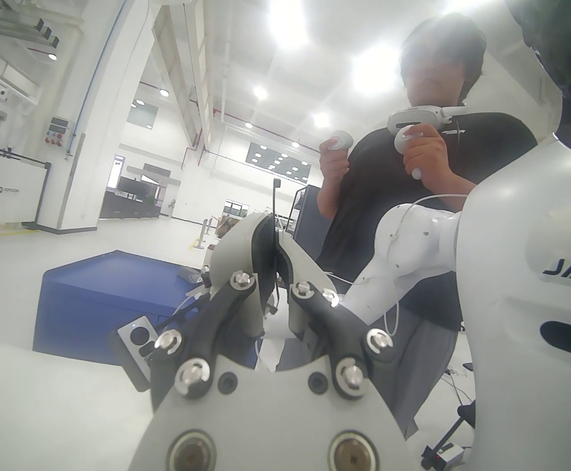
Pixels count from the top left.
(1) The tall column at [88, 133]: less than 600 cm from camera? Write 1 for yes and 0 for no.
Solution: 1
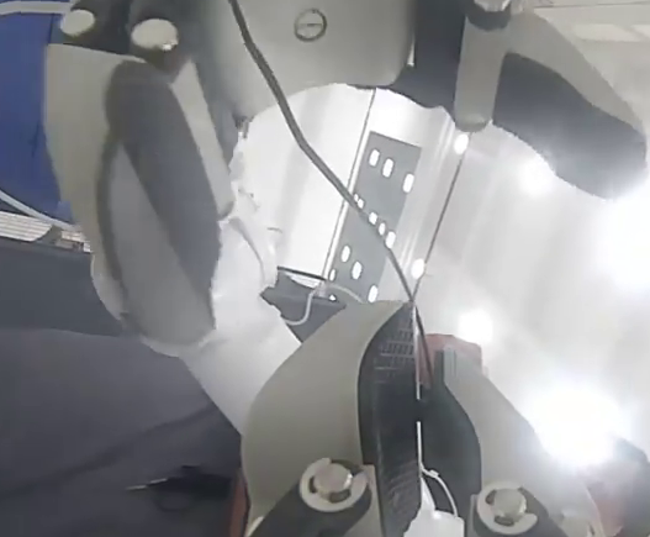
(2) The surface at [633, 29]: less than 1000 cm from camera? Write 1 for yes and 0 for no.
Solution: 1
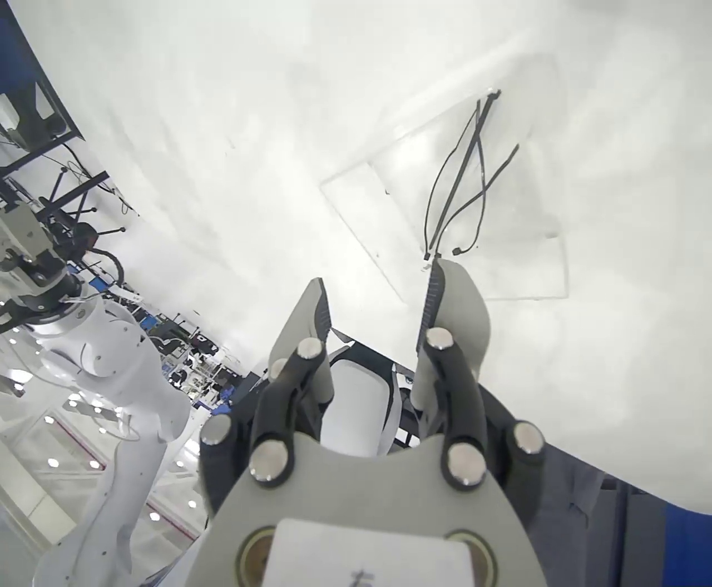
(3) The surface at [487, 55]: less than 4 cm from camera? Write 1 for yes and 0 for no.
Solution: 0
